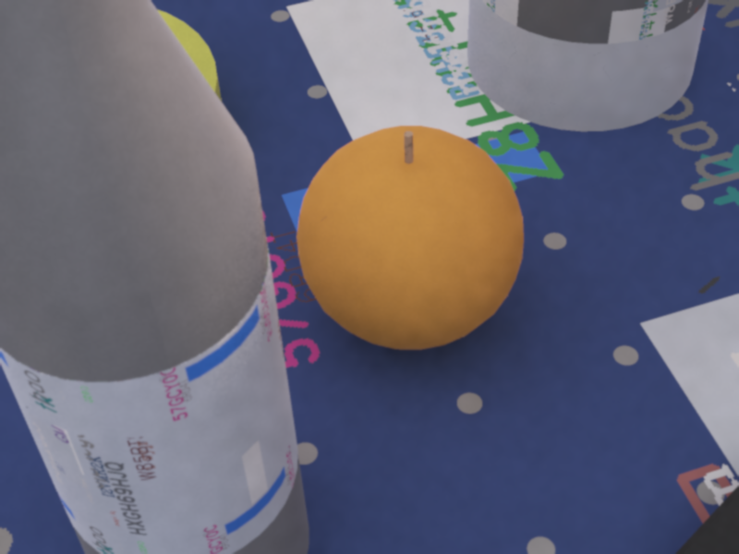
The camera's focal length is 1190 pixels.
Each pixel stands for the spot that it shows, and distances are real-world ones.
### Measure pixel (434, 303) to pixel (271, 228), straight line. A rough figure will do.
0.10 meters

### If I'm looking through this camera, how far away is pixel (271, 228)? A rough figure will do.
0.41 meters

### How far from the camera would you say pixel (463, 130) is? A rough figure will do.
0.44 meters

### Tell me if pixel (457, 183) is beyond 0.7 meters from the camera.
no

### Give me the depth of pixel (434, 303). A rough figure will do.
0.34 meters

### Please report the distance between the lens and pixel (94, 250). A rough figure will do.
0.20 meters

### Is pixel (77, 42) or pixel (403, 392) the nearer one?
pixel (77, 42)

